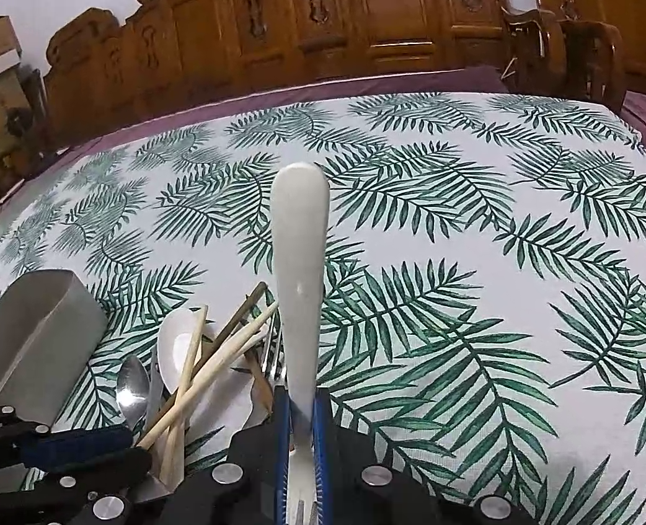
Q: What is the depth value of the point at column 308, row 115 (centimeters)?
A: around 56 centimetres
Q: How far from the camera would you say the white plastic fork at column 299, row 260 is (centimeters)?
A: around 9 centimetres
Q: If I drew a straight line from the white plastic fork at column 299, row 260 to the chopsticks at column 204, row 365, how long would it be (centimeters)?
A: around 15 centimetres
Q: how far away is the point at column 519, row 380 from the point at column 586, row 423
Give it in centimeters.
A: around 5 centimetres
